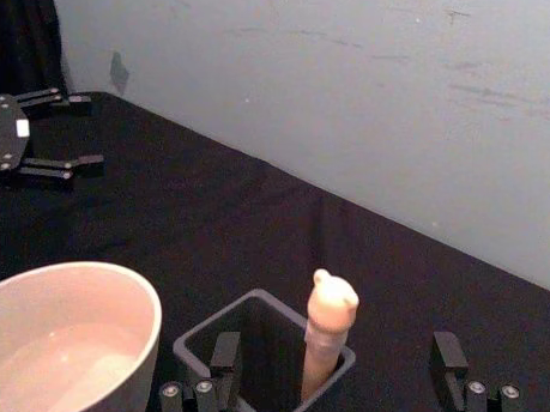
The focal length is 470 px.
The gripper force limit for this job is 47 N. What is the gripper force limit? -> The gripper force limit is 47 N.
The point at (x=330, y=316) closer than the surface at (x=186, y=171)? -> yes
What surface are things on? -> They are on a surface covered with black cloth, next to a grey wall.
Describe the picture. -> A pale round vessel sits beside a dark open container holding an upright pinkish-tan object, with gripper fingers at the bottom edge and another gripper at the left.
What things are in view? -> There is a pale pinkish bowl or cup, a dark open container, an upright pinkish-tan object with a rounded top, and parts of robot grippers.
What is the direct line distance between the surface at (x=173, y=150) and the surface at (x=542, y=11)? -> Roughly 47.8 cm.
